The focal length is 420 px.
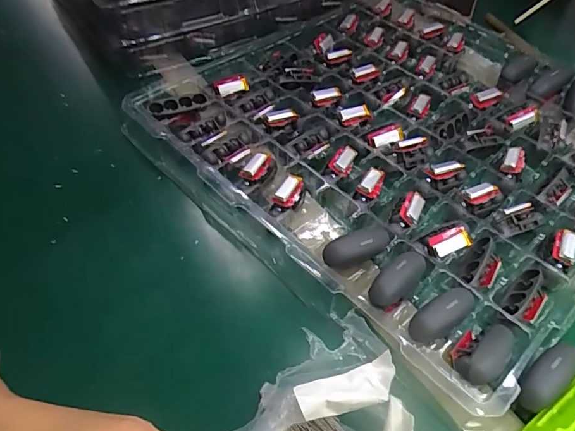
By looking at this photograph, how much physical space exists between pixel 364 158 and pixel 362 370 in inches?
9.20

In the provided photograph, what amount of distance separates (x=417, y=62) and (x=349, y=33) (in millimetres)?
109

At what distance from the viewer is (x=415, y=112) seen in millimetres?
487

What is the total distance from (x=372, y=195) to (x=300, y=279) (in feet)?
0.378

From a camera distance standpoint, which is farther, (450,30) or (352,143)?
(450,30)

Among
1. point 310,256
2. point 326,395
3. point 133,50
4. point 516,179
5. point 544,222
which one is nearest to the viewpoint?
point 326,395

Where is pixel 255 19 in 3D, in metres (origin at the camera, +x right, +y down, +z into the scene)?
(-0.040, -0.258, 0.592)

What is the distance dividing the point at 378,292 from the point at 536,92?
0.359 m

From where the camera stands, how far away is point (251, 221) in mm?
390

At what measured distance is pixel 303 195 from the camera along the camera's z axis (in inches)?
16.80

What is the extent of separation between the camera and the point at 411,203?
0.391 m

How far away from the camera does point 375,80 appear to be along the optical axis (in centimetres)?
52.9

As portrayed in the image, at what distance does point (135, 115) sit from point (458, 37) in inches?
16.78

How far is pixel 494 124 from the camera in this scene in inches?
18.65

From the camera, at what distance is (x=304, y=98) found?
0.506m

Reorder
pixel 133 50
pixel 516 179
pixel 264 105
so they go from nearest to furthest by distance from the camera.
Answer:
1. pixel 516 179
2. pixel 264 105
3. pixel 133 50

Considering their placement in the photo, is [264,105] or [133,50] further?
[133,50]

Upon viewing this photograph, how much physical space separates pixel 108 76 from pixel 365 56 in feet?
1.138

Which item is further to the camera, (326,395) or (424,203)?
(424,203)

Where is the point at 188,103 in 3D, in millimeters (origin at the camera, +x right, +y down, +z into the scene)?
(-107, -121, 485)

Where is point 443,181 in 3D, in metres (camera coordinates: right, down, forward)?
(0.159, -0.034, 0.423)

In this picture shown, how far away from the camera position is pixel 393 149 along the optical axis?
1.485 feet

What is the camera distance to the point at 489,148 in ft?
1.469
